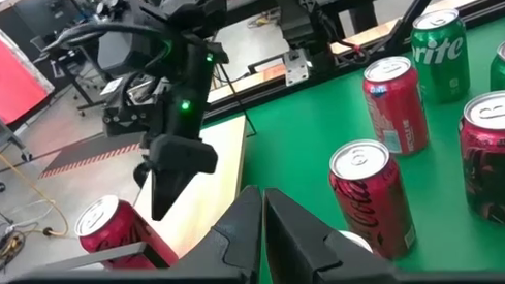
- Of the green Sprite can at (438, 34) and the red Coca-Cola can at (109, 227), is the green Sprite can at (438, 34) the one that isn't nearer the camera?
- yes
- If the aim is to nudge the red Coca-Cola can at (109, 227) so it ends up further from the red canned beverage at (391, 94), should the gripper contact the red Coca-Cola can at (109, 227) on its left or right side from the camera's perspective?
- right
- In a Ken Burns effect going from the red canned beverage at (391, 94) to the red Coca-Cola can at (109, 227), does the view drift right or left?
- left
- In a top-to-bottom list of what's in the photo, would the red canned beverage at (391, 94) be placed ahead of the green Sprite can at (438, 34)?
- no
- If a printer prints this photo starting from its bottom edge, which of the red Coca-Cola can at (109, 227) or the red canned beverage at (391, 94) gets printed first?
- the red Coca-Cola can
